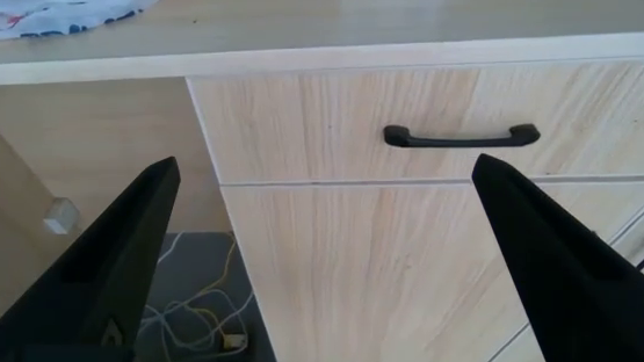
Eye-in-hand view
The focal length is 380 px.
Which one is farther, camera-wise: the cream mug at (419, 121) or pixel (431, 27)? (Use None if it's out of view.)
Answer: None
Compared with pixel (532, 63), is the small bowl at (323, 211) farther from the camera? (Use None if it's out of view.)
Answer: None
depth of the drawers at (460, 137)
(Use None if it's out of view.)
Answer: 0.357 m.
